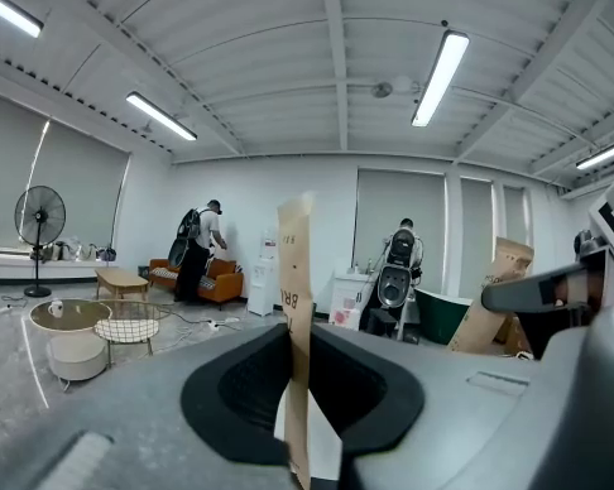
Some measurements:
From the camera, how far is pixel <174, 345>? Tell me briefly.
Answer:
Roughly 1.51m from the viewpoint.
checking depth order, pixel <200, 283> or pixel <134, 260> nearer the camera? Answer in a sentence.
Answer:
Pixel <200, 283> is closer to the camera.
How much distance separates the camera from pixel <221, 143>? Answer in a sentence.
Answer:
The depth is 3.26m.
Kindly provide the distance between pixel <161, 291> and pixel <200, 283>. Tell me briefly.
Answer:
About 1.01m, straight-line.
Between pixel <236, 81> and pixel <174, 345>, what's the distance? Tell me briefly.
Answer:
Around 2.97m, point to point.
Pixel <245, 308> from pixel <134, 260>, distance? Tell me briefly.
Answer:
Around 2.75m.
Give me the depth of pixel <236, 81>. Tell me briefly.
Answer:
Approximately 1.70m.
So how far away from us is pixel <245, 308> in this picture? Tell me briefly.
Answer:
Close to 2.92m.
